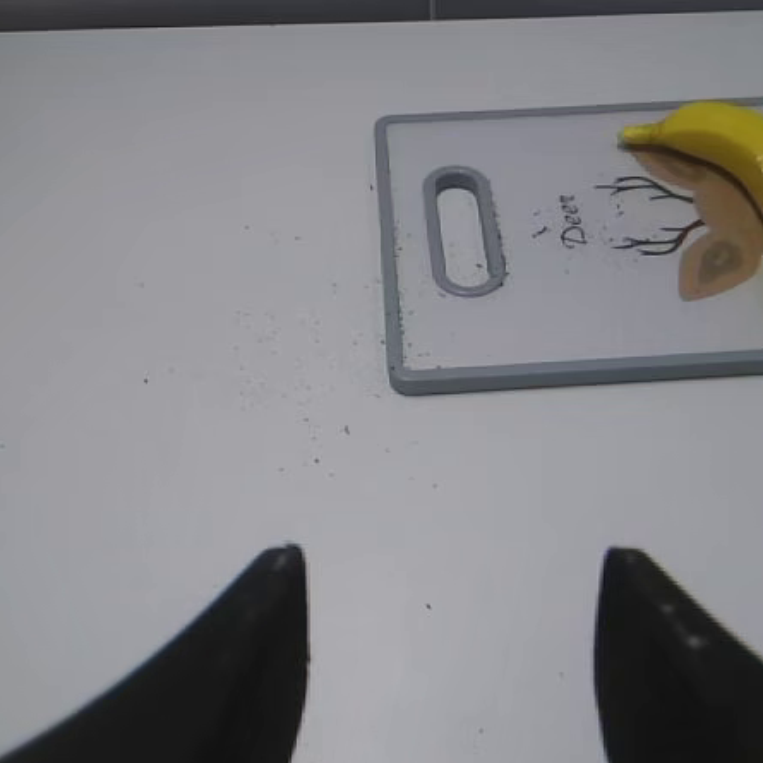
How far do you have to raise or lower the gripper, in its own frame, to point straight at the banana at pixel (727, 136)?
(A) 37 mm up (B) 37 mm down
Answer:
A
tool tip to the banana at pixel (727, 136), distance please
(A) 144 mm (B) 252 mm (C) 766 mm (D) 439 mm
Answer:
D
